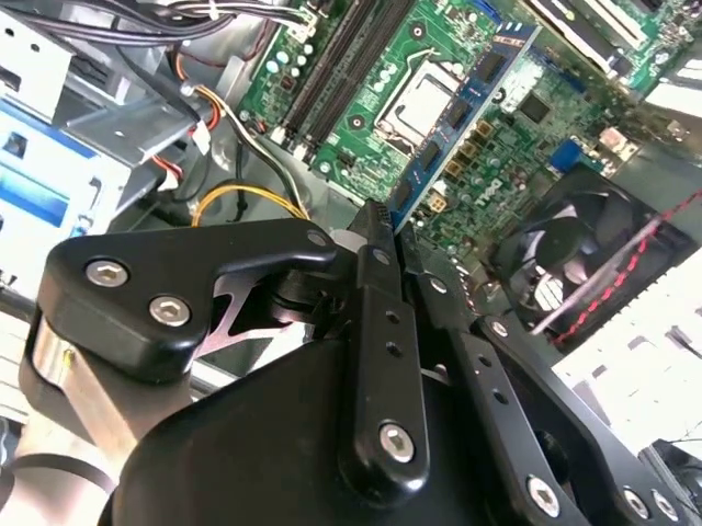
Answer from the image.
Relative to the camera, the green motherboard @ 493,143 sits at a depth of 0.34 metres.
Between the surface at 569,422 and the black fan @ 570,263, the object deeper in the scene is the black fan @ 570,263.
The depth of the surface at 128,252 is 0.08 metres.
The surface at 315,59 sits 0.30 metres from the camera.
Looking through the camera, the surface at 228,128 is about 0.34 metres away.
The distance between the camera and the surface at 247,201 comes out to 0.37 metres.
